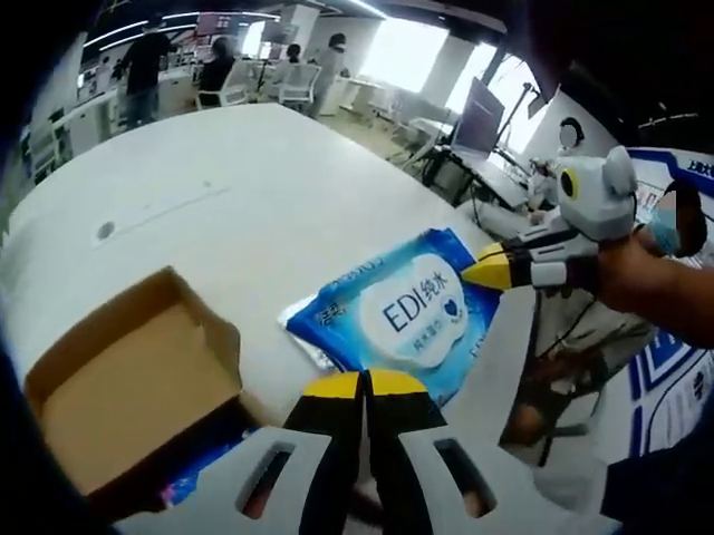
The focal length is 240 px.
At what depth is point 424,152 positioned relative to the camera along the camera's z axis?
191.8cm

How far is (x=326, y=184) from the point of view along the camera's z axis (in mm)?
446

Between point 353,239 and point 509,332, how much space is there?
311 mm

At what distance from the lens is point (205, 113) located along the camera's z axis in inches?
22.25

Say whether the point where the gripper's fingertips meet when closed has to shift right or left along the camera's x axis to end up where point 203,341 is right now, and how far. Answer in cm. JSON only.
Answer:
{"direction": "left", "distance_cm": 12.1}

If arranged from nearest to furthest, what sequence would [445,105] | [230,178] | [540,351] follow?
1. [230,178]
2. [540,351]
3. [445,105]

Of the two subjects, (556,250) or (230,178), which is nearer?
(556,250)

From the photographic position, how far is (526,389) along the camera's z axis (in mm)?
539

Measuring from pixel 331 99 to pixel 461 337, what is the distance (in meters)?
4.180

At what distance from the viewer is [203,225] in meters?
0.278

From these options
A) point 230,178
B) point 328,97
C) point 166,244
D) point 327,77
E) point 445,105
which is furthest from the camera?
point 445,105

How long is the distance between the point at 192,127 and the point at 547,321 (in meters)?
1.299

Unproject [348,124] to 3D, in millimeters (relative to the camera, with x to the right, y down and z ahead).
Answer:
(-284, -2343, 3404)

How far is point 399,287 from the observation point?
16.1 centimetres

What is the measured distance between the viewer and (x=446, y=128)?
1848 mm

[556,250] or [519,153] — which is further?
[519,153]

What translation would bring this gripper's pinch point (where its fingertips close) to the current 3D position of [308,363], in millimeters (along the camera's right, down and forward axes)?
(-55, 48, 93)

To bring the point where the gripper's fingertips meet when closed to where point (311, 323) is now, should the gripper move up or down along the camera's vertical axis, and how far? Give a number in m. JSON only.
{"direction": "up", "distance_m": 0.020}

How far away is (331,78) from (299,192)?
3.335 meters

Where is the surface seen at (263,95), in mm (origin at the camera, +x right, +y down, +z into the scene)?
(-1302, -2176, 2220)

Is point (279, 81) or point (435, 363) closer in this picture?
point (435, 363)

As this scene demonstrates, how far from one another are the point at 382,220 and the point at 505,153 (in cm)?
139.5

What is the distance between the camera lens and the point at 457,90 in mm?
3241

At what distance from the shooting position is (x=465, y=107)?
20.09 inches

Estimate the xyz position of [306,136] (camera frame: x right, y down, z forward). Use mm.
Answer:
(-173, -374, 595)

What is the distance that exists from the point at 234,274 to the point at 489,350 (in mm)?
364

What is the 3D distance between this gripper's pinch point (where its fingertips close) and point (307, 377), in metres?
0.115
